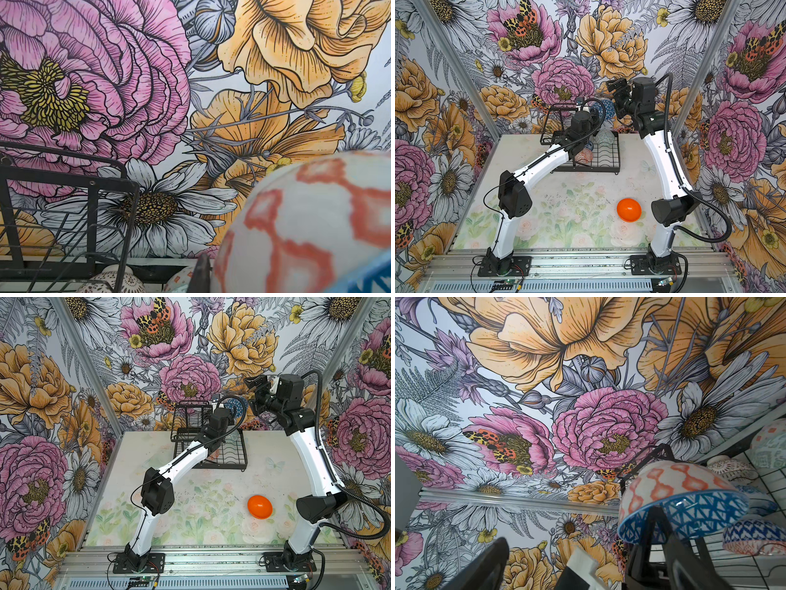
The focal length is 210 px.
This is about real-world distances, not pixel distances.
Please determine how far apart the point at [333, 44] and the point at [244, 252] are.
About 13.0 inches
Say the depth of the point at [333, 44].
About 11.1 inches
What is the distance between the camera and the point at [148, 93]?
About 11.8 inches
